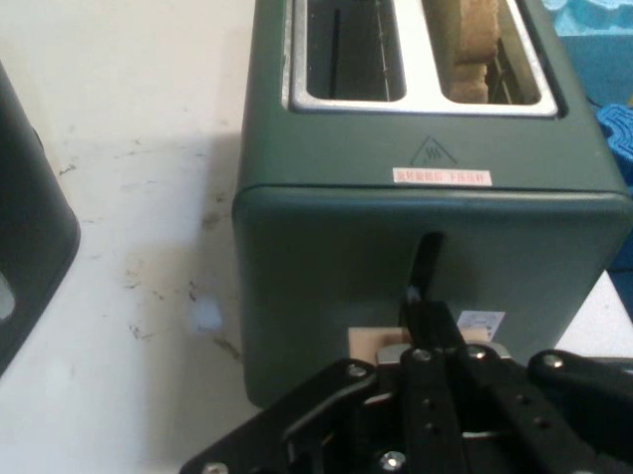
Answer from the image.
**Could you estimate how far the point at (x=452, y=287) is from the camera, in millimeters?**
210 mm

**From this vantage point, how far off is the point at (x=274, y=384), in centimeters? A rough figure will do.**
27 cm

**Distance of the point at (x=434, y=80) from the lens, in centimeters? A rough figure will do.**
22 cm

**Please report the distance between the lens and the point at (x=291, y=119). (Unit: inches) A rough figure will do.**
8 in

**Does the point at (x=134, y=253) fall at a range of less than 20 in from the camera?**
yes

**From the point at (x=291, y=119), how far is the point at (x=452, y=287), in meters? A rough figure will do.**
0.08 m

